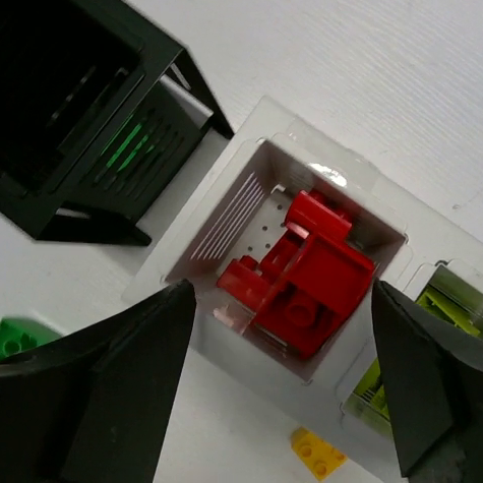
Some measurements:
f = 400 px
Question: In an unmirrored copy of the camera image, which side of the small green lego at [17, 335] would the yellow lego at [317, 455] appear on: left or right?
Answer: Right

Question: If the image is turned a quarter turn counterclockwise, does the yellow lego at [317, 455] end up lower or higher than the small green lego at [17, 335]?
Answer: Higher

